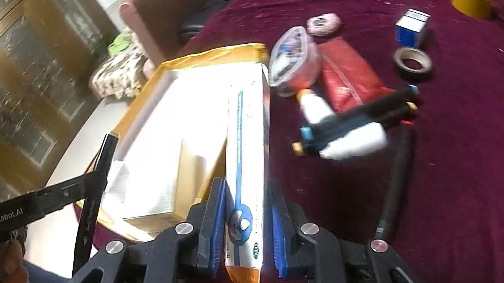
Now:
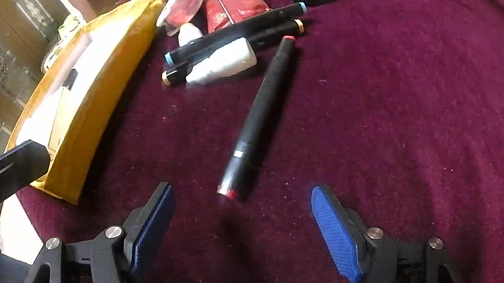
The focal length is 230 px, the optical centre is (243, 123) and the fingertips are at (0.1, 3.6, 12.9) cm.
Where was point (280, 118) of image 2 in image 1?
[406, 200]
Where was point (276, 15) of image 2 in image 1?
[394, 98]
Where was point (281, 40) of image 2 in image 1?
[401, 124]
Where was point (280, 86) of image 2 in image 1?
[406, 171]
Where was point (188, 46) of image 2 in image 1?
[324, 123]
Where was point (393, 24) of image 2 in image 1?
[479, 105]
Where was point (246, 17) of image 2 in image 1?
[370, 96]
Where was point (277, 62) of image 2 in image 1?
[403, 149]
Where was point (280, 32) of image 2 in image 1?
[399, 115]
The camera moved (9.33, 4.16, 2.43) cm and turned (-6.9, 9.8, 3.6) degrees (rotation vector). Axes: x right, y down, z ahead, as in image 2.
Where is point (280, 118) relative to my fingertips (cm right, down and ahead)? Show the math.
Match in image 1: (406, 200)
Lens distortion: too large to triangulate
Depth ~ 16.7 cm
Right of the camera = (x - centre x) * depth / focal length = (280 - 243) * 16.7 / 230 = 2.7 cm
Down from the camera = (y - centre y) * depth / focal length = (118 - 123) * 16.7 / 230 = -0.4 cm
From the fingertips = (right, down, depth) - fingertips = (2.7, -0.4, 16.7) - (0.1, 3.6, 12.9) = (2.6, -4.0, 3.8) cm
Would closing now pinch that exact spot? no
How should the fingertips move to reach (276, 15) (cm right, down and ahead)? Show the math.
Match in image 1: (394, 98)
Lens distortion: too large to triangulate
Depth ~ 20.2 cm
Right of the camera ~ 3.2 cm
Down from the camera ~ -10.4 cm
From the fingertips = (right, down, depth) - fingertips = (3.2, -10.4, 20.2) - (0.1, 3.6, 12.9) = (3.1, -14.0, 7.3) cm
Would closing now pinch that exact spot? no
